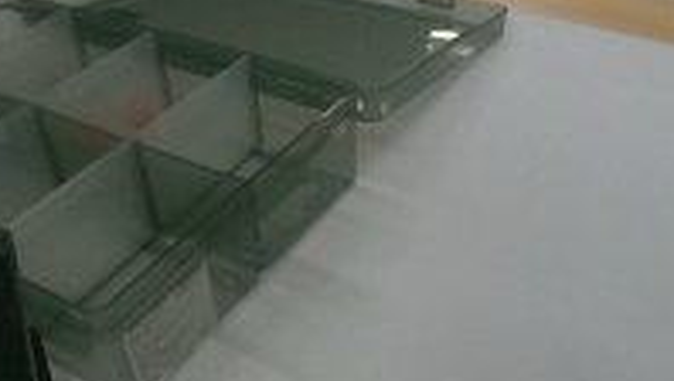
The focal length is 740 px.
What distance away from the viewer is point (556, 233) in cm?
26.1

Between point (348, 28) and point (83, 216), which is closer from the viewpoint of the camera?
point (83, 216)

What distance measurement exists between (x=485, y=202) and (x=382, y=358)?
84 mm

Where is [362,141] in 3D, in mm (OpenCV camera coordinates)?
(11, -20, 312)

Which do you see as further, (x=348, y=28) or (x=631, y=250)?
(x=348, y=28)

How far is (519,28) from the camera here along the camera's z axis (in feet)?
1.259

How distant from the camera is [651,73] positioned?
34.3 centimetres

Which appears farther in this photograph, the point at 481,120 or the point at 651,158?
the point at 481,120

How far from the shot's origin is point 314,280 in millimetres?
249

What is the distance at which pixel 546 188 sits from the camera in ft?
0.921

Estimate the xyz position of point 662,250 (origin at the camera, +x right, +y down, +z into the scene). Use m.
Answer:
(0.111, 0.021, 0.251)

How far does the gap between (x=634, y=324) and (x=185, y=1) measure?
29.9 cm

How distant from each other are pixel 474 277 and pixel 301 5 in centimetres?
21.9

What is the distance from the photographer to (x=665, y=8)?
43.8cm

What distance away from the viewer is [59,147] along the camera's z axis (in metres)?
0.268

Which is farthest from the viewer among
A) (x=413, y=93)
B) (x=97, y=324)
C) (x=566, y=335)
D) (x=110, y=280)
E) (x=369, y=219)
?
(x=413, y=93)

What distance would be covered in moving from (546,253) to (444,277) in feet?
0.122

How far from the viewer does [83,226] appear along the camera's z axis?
234 mm

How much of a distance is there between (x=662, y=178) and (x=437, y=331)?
117 millimetres

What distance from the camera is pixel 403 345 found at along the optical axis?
0.224m

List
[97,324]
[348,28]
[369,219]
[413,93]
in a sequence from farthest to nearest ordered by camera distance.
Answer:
[348,28], [413,93], [369,219], [97,324]

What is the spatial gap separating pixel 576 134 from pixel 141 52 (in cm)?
18.0

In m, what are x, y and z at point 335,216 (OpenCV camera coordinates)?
(-0.001, 0.010, 0.276)
